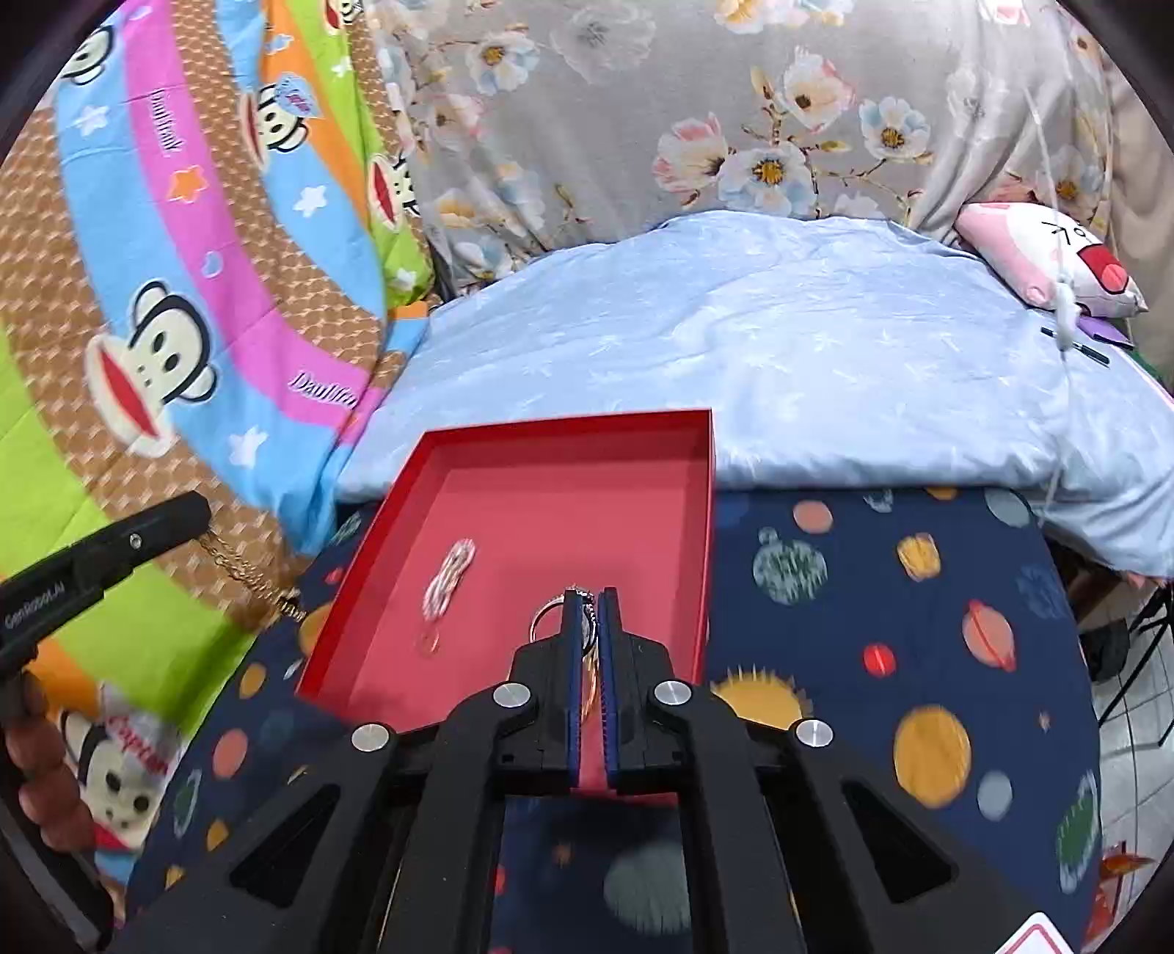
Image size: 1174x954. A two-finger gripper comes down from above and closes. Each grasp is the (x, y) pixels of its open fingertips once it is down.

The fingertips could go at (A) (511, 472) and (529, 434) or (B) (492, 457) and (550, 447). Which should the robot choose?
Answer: A

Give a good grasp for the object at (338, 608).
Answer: [[695, 485], [732, 483]]

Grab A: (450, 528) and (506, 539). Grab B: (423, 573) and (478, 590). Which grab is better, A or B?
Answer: B

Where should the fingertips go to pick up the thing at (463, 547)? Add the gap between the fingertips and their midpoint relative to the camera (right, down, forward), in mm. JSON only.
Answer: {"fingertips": [[425, 578], [477, 587]], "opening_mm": 49, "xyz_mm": [-102, 65, 316]}

